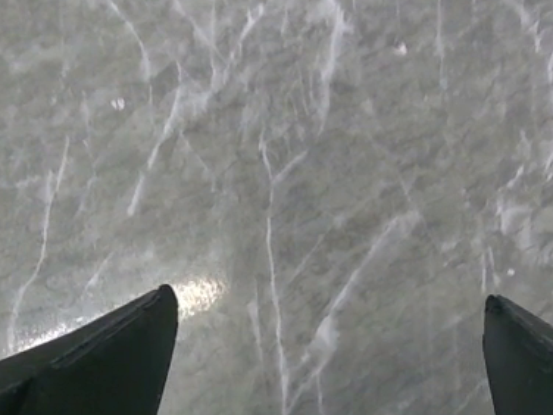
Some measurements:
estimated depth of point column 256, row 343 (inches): 12.8
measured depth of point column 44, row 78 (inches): 14.0
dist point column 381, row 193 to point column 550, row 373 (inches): 10.1
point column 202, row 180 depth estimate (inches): 13.6
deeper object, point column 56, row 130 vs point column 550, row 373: point column 56, row 130
